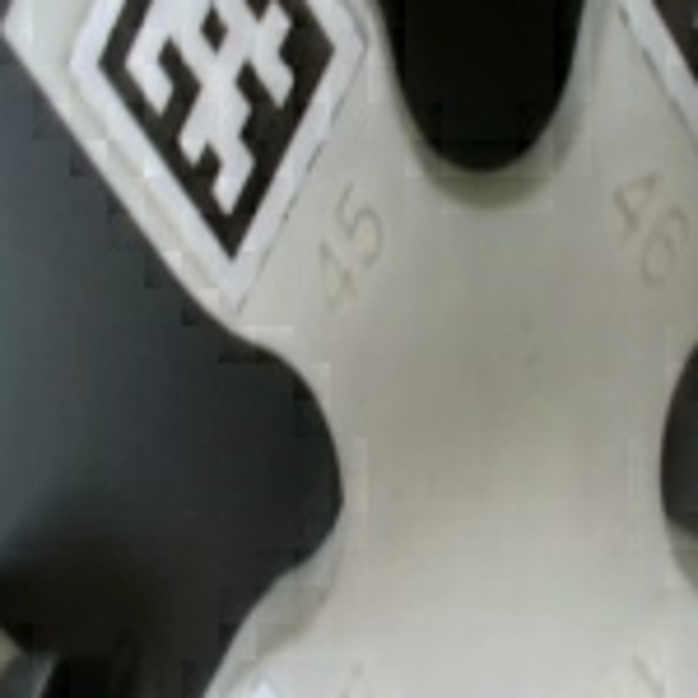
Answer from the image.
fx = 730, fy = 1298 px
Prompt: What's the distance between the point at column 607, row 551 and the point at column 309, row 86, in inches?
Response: I get 2.0 in.

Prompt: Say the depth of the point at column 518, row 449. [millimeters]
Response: 91 mm from the camera.

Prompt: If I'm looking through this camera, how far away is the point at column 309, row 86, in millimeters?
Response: I'd say 86 mm.

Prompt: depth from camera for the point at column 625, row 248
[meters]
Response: It's 0.084 m away.

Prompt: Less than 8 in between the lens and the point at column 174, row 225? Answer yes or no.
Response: yes

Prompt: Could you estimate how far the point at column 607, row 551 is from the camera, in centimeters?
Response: That's 9.2 cm.

